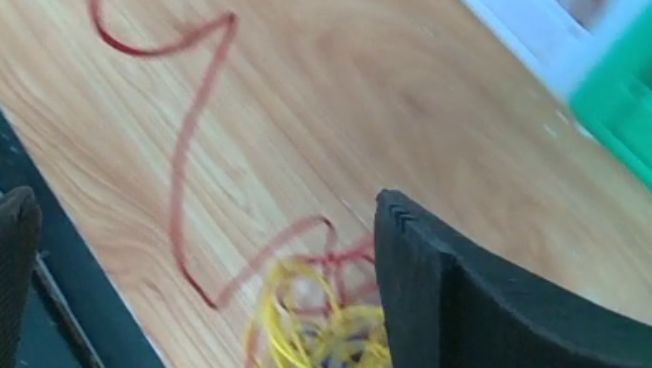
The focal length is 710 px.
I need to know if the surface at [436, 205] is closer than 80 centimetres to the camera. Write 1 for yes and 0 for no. 1
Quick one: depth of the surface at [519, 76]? Maybe 31.6 centimetres.
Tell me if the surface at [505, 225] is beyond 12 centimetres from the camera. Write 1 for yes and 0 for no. 1
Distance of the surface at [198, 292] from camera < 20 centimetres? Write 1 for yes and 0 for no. 0
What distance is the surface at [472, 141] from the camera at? The surface at [472, 141] sits about 31.7 centimetres away.
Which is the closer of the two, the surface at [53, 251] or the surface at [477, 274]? Closer: the surface at [477, 274]
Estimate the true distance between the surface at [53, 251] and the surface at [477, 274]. Just about 33.4 centimetres.
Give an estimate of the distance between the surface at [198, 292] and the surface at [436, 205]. 12.0 centimetres
